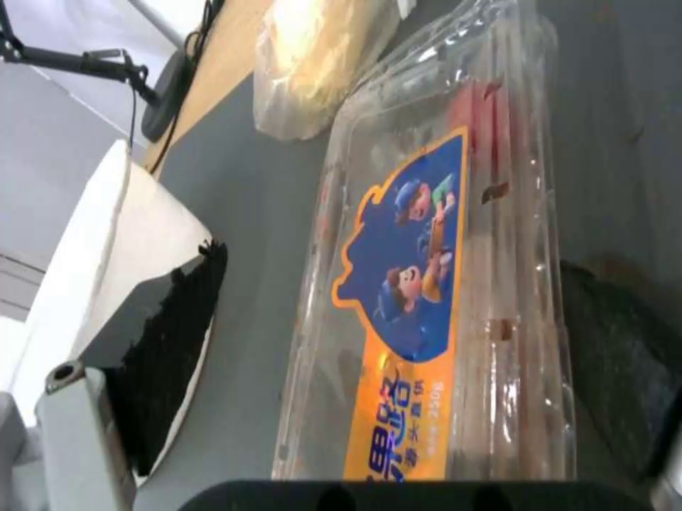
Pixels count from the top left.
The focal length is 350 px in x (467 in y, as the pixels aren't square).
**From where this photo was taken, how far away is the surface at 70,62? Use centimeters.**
61.4

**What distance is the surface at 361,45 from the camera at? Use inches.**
8.3

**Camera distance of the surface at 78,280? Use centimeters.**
35.1

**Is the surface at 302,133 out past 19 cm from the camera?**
yes

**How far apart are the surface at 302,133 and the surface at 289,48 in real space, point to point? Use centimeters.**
4.7

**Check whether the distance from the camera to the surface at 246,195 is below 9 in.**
no

